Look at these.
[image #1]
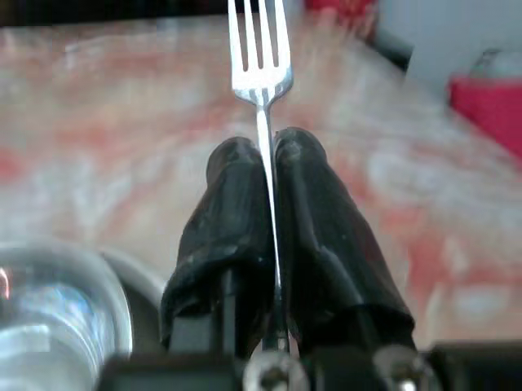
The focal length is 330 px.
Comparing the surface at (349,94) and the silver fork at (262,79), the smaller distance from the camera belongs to the silver fork at (262,79).
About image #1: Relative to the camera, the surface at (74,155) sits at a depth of 32.4 centimeters.
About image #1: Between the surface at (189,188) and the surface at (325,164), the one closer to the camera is the surface at (325,164).
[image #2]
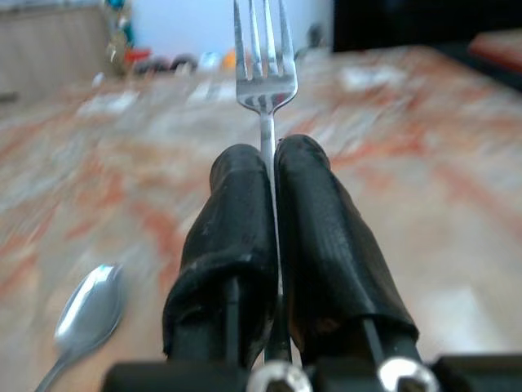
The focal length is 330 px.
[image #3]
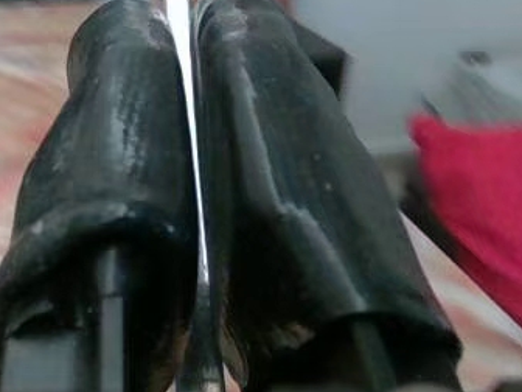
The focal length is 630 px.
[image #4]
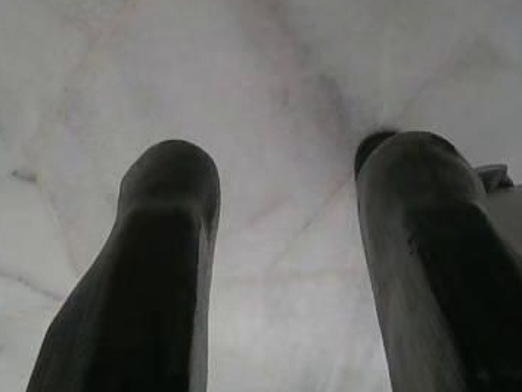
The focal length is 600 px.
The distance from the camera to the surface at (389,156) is 9.4 centimeters.
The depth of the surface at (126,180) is 9.3 centimeters.
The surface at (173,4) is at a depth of 58.7 centimeters.
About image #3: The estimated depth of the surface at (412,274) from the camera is 8.0 centimeters.
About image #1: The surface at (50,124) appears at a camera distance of 37.7 centimeters.
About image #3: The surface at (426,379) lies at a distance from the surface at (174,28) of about 5.9 centimeters.
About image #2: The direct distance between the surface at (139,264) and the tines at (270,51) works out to 18.9 centimeters.
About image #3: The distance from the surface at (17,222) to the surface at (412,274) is 4.9 centimeters.
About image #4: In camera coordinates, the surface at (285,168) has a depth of 60.5 centimeters.
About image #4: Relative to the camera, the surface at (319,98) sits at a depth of 58.7 centimeters.
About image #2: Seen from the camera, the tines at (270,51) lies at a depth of 12.5 centimeters.
